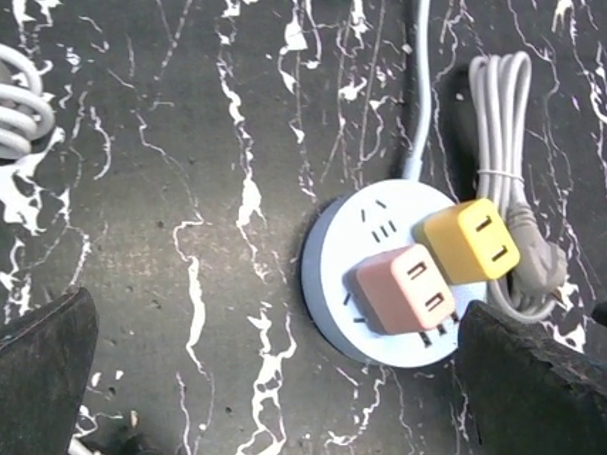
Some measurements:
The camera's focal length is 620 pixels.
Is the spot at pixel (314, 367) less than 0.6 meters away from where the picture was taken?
yep
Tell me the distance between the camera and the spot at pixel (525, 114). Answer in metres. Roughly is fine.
0.44 meters
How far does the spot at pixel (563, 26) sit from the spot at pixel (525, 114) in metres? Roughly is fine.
0.08 meters
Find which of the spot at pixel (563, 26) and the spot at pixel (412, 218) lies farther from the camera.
the spot at pixel (563, 26)
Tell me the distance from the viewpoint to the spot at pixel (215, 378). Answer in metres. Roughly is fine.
0.34 meters
